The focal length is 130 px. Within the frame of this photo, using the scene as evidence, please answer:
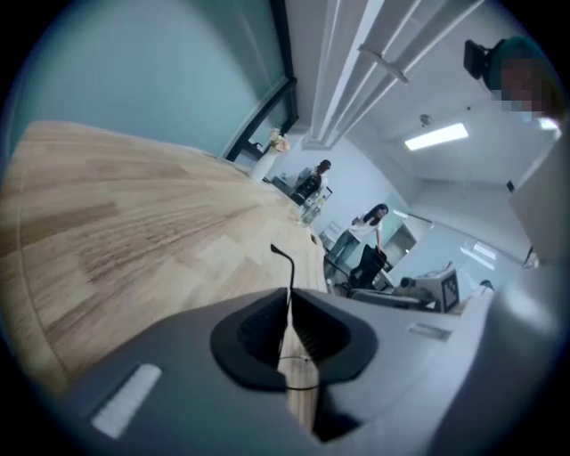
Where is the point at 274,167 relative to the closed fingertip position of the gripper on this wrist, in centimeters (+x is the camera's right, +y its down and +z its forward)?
(-23.3, -100.3, 203.6)

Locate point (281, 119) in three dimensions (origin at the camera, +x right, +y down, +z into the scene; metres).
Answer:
(-0.092, -1.519, 1.663)

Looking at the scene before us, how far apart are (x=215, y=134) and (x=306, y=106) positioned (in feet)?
4.331

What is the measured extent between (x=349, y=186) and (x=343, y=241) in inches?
66.35

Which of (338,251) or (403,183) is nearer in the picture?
(338,251)

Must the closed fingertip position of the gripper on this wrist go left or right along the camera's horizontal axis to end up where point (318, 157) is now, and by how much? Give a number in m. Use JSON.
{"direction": "right", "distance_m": 0.721}

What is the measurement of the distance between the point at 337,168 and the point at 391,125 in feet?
5.378

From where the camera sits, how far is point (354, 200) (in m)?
3.213

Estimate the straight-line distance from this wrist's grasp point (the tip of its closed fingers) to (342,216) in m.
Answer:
3.518

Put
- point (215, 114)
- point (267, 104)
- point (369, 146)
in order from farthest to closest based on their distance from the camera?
1. point (369, 146)
2. point (267, 104)
3. point (215, 114)

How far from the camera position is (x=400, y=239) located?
311.9cm

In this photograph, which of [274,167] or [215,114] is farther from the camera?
[274,167]

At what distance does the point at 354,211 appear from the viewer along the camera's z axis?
3.276 m

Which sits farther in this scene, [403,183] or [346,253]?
[403,183]

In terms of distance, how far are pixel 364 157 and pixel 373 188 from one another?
829mm

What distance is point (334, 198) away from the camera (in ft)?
10.612

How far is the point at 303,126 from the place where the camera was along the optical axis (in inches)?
76.67

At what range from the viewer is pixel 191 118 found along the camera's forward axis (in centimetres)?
58.3

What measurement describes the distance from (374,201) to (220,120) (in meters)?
3.659

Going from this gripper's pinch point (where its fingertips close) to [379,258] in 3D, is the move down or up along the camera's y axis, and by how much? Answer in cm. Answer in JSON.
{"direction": "down", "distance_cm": 42.6}

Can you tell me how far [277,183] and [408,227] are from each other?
3693 millimetres

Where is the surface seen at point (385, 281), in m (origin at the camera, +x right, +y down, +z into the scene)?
(1.633, 0.969, 1.889)

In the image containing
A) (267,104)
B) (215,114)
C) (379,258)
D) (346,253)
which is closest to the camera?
(215,114)

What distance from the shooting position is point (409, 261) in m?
2.422

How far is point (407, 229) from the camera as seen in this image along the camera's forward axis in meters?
3.025

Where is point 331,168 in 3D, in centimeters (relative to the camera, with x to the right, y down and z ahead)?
(106.0, -136.5, 306.7)

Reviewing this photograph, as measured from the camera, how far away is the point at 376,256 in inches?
67.33
